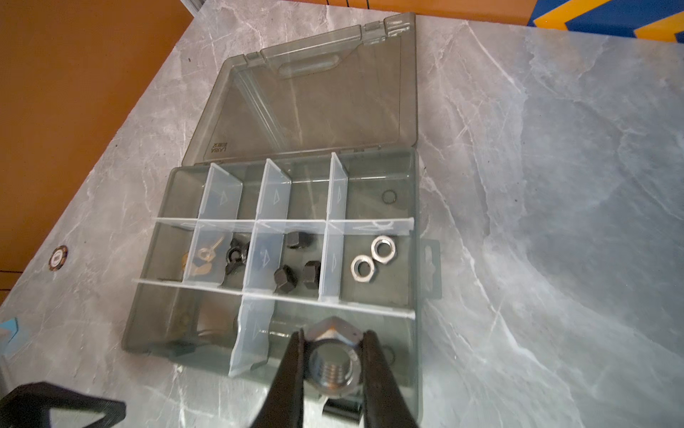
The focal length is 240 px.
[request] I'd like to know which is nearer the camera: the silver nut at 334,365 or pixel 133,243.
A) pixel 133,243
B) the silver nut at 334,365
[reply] B) the silver nut at 334,365
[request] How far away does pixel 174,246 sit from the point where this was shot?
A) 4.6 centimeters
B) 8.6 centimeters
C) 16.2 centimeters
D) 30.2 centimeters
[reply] D) 30.2 centimeters
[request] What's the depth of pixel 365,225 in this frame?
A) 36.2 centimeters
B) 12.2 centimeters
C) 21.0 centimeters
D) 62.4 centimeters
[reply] C) 21.0 centimeters
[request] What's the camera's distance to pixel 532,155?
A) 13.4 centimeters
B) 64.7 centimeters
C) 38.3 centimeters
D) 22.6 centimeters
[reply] D) 22.6 centimeters
